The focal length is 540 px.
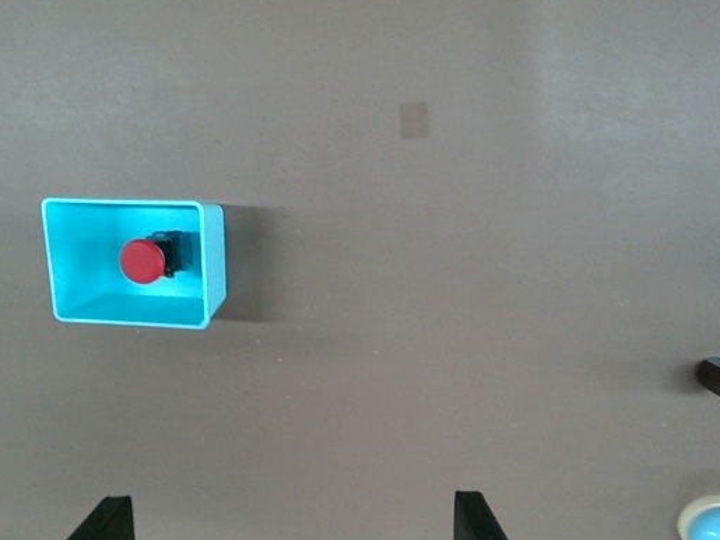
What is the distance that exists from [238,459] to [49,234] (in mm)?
287

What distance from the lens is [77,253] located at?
486mm

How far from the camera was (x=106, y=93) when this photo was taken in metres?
0.492

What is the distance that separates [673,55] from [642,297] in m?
0.198

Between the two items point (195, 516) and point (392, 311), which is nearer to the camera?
point (392, 311)

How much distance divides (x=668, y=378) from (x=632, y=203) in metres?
0.165

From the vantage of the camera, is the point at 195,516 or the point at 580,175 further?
the point at 195,516

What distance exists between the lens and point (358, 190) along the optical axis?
0.491 metres

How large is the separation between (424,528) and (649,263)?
1.102 feet

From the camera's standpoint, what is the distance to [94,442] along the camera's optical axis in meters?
0.564

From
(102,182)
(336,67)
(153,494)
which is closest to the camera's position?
(336,67)

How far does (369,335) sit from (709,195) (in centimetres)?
31.1

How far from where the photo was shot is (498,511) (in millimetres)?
539

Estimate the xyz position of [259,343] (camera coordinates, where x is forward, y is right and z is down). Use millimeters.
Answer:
(526, -99, 73)

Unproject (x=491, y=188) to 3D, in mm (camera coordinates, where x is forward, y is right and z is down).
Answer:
(481, 113, -70)

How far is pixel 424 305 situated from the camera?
50.6 cm

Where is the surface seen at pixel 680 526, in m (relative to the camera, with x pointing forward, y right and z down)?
(0.522, 0.309, 0.248)

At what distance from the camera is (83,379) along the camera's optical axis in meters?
0.551

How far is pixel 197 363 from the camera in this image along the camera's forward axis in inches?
21.10

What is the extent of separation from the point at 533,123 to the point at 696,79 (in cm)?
12.7

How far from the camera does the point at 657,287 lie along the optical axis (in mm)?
485

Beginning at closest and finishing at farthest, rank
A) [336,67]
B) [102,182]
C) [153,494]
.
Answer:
[336,67], [102,182], [153,494]

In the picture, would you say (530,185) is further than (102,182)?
No
